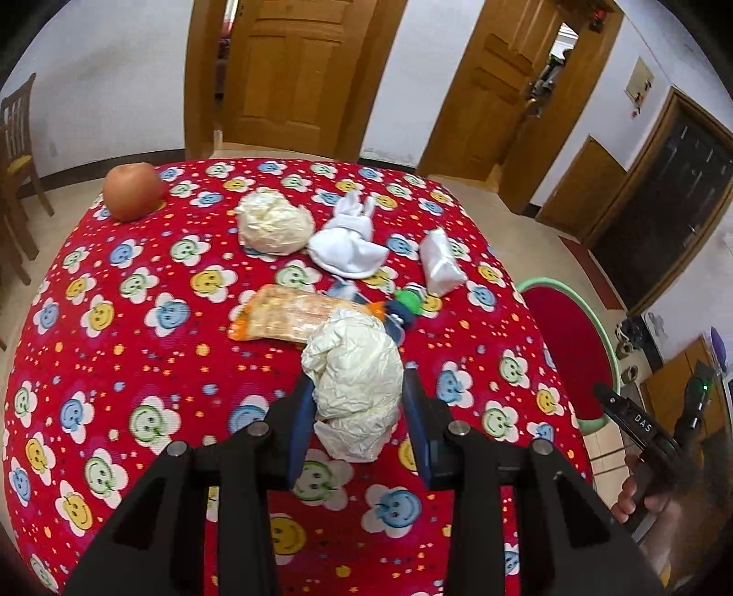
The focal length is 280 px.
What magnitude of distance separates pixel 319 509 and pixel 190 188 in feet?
1.18

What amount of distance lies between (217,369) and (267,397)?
4.0cm

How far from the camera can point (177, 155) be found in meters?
1.15

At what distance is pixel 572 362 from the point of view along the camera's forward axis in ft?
1.31

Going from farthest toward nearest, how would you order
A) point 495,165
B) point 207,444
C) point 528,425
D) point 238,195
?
1. point 495,165
2. point 238,195
3. point 528,425
4. point 207,444

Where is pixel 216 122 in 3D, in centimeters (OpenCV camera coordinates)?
(-97.6, -120.1, 139.6)

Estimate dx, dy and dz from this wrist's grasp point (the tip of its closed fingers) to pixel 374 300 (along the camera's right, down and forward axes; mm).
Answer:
(9, -37, 109)

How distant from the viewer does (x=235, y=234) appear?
25.1cm

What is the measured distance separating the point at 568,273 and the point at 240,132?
2.40 m

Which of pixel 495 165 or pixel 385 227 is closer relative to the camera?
pixel 385 227

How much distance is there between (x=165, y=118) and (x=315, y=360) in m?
1.64

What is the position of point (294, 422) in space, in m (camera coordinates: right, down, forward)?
(-0.021, 0.036, 0.080)

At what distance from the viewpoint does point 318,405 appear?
0.10 m

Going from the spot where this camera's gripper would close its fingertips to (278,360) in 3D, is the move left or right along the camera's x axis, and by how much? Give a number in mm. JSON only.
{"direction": "left", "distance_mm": 59}

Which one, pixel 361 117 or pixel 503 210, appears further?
pixel 503 210

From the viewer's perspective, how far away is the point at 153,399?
141 mm

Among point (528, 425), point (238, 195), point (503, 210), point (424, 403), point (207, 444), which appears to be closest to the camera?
point (424, 403)

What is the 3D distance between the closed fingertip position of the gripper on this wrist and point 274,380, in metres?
0.08

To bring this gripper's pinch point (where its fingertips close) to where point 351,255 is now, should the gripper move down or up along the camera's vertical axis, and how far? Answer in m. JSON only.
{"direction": "up", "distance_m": 0.076}

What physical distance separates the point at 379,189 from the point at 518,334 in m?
0.26

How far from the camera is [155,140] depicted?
3.366ft

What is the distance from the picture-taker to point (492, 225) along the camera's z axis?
1.61 metres

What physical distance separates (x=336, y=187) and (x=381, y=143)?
1257 millimetres

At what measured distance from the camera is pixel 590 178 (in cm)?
154.3

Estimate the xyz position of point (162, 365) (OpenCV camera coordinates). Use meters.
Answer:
(-0.141, 0.043, 0.158)

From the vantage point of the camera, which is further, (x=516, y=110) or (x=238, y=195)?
(x=516, y=110)

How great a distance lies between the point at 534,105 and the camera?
155.0 centimetres
